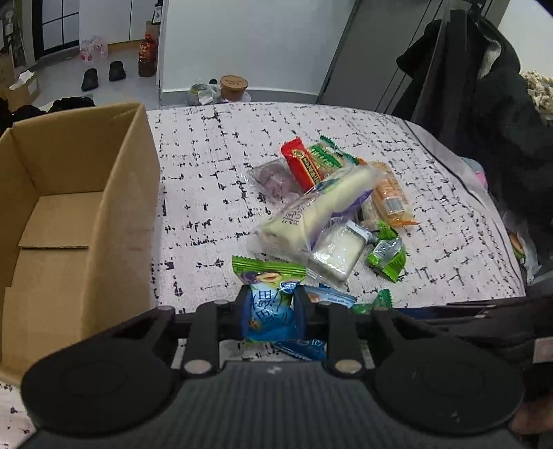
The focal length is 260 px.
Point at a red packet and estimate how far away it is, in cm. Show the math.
Position in the image: (304, 170)
Edge pixels: (290, 170), (311, 158)
Size in the image = √((311 − 290)² + (170 − 158)²) = 24 px
Physical size ≈ 2.5 cm
Distance = focal length × physical size ÷ size in the image = 260 × 2.5 ÷ 24 = 27.1 cm
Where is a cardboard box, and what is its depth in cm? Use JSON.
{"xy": [79, 173], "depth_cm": 19.7}
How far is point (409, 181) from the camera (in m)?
0.32
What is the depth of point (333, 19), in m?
1.00
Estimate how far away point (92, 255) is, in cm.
9.2
